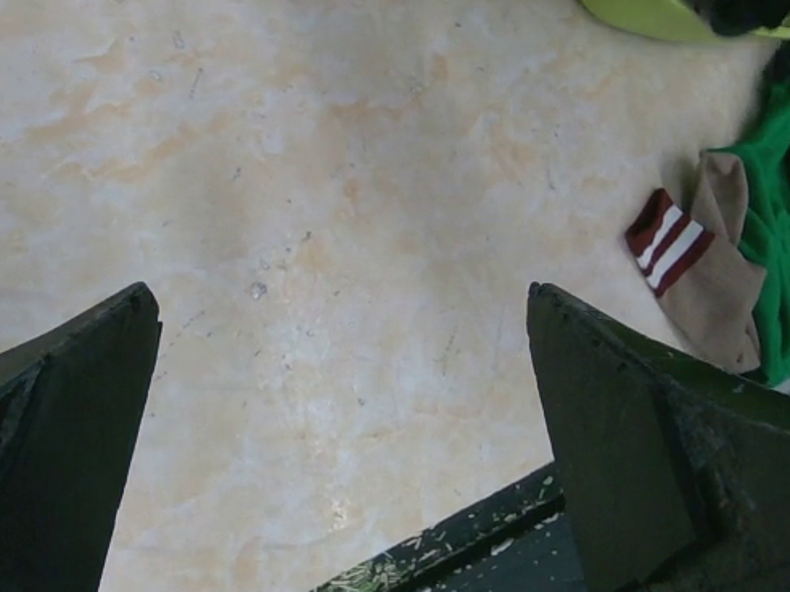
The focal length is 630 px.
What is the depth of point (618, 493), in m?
0.098
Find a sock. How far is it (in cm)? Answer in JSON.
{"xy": [697, 274], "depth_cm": 48.5}
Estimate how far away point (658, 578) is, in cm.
8.6
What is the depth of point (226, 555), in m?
0.322
